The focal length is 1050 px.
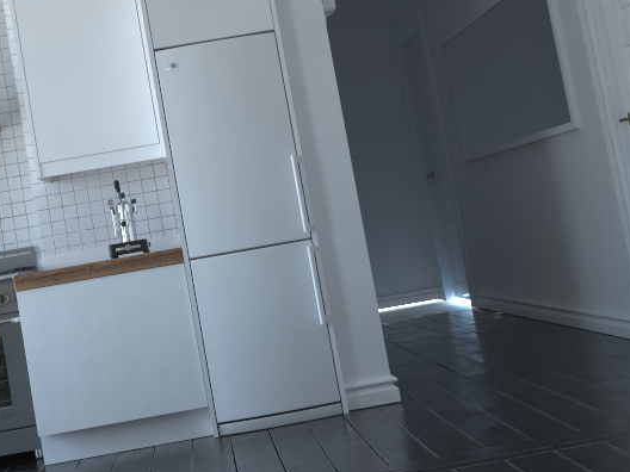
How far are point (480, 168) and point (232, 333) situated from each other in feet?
11.7

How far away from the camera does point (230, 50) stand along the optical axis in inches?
191

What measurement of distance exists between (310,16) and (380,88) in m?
4.98

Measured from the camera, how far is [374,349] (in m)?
5.01

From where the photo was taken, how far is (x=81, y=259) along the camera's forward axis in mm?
5457

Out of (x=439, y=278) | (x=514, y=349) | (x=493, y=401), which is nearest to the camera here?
(x=493, y=401)

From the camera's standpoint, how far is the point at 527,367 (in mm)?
5385

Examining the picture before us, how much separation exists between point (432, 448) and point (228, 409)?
120cm

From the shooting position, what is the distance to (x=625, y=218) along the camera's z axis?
548cm

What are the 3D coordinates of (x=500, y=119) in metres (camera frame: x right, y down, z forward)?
(1.24, -0.78, 7.14)

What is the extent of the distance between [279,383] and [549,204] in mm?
2520

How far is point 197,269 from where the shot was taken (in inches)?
190

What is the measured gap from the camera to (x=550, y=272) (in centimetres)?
683

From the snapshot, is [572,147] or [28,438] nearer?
[28,438]

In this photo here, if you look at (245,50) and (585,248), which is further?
(585,248)

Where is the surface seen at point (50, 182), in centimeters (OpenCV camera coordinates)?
(-139, -28, 545)

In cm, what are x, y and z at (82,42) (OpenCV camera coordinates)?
(-115, -96, 510)

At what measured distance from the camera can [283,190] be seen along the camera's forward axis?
4.88 meters

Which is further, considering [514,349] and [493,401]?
[514,349]

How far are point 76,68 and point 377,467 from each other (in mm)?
2516

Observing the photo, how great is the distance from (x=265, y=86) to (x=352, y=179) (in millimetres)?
605

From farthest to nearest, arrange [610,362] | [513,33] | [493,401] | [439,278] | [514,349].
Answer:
1. [439,278]
2. [513,33]
3. [514,349]
4. [610,362]
5. [493,401]

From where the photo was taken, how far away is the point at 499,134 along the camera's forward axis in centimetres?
722
